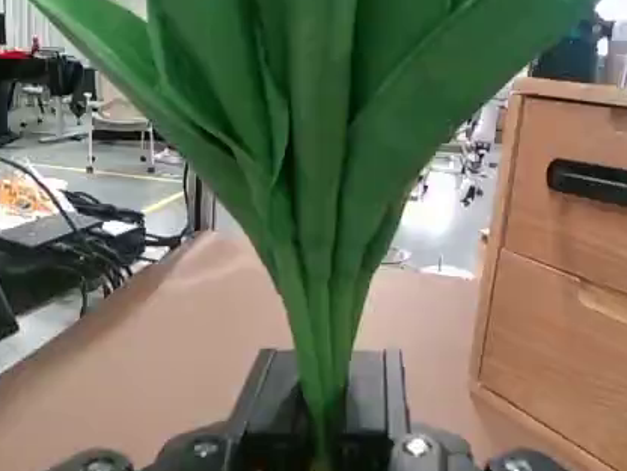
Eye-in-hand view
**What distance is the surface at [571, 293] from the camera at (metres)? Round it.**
0.50 m

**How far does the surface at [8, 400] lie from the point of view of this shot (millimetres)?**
563 mm

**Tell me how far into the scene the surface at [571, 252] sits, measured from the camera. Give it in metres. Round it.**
0.50 m

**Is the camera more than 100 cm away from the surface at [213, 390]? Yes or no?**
No

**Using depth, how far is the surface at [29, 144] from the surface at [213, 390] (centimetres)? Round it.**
606 cm

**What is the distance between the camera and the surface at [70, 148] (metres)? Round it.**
5.90 m

